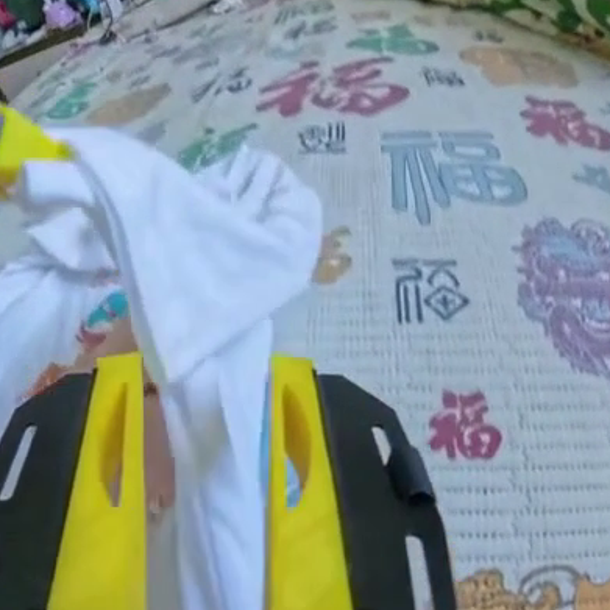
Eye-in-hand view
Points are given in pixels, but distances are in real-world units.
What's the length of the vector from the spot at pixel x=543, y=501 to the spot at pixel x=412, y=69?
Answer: I get 0.571 m.
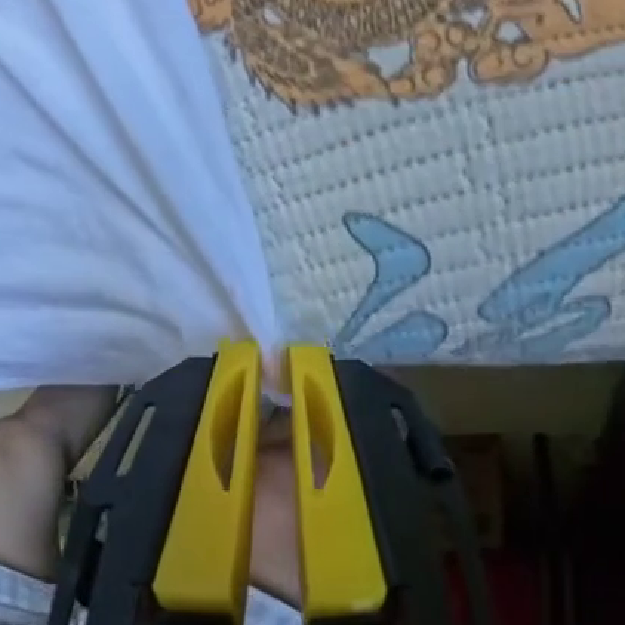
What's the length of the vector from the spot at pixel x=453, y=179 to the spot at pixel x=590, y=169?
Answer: I get 0.044 m.
